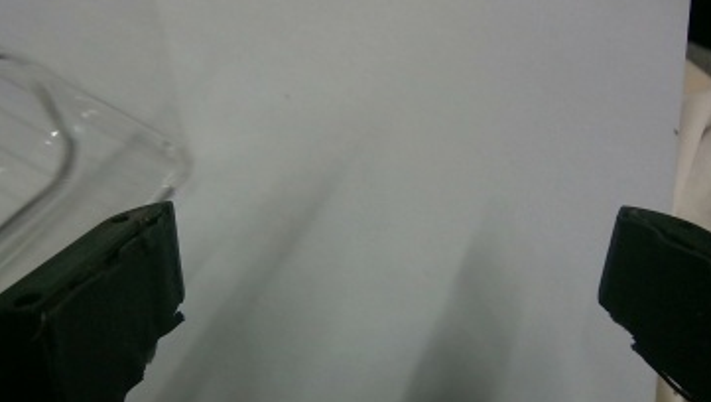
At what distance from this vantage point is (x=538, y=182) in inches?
6.48

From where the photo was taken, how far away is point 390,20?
0.659 ft

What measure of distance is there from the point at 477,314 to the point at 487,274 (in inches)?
0.57

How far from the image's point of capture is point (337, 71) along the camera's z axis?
17.6 cm

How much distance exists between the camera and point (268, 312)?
0.12 metres

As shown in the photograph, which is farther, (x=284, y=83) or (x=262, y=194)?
(x=284, y=83)

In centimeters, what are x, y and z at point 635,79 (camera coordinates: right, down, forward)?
(13.9, -6.0, 21.3)

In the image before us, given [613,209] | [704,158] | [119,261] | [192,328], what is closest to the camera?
[119,261]

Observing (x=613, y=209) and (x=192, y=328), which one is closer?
(x=192, y=328)

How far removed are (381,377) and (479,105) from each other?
119mm

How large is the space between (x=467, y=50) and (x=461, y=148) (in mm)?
61

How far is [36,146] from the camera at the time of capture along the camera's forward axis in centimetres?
13.3

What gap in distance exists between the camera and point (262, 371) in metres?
0.11

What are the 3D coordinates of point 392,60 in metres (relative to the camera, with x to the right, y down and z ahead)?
(0.016, -0.061, 0.186)

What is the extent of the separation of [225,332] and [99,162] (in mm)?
69

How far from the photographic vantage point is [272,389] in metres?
0.11

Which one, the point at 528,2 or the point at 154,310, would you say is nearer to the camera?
the point at 154,310

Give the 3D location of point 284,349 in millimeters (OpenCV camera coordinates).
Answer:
(-19, 40, 115)

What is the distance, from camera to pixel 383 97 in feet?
0.57

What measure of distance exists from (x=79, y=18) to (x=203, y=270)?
0.395 feet

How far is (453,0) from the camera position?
0.22 meters

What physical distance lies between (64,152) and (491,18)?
19.8 cm

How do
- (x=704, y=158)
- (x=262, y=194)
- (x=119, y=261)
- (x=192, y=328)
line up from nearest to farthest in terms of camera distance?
(x=119, y=261) < (x=192, y=328) < (x=262, y=194) < (x=704, y=158)
